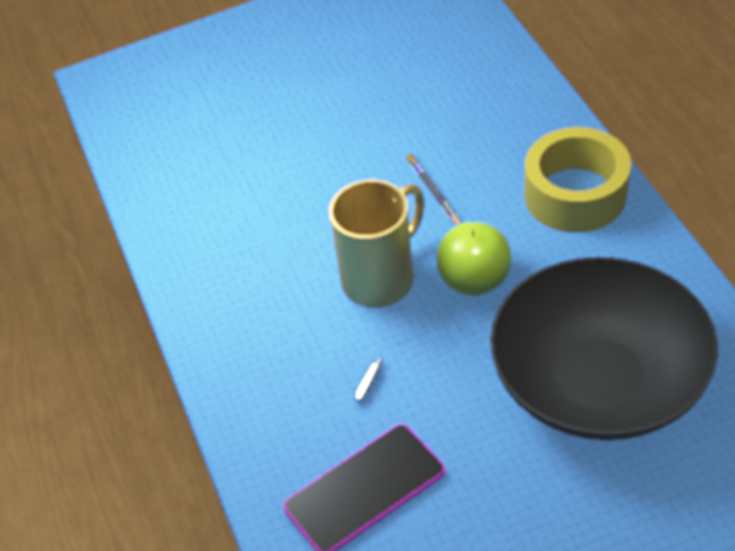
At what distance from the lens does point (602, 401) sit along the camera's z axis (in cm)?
117.6

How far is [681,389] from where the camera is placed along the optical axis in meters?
1.162

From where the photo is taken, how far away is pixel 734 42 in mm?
2676

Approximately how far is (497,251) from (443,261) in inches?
2.09

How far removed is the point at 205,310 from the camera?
128.9 cm

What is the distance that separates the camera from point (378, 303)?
1267 millimetres

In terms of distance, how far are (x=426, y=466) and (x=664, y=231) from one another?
36.5 centimetres

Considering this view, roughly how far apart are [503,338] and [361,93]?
413mm

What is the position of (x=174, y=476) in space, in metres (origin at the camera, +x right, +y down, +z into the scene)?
(-0.333, 0.347, 2.120)

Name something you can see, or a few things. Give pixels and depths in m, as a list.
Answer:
- mug (375,258): 1.212 m
- bowl (604,347): 1.215 m
- phone (363,488): 1.131 m

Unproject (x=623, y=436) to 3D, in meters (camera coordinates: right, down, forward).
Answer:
(0.220, 0.140, 1.100)

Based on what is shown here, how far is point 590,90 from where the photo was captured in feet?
8.621

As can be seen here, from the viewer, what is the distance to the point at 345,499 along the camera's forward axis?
3.694 ft

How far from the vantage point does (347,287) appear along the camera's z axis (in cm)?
126.8
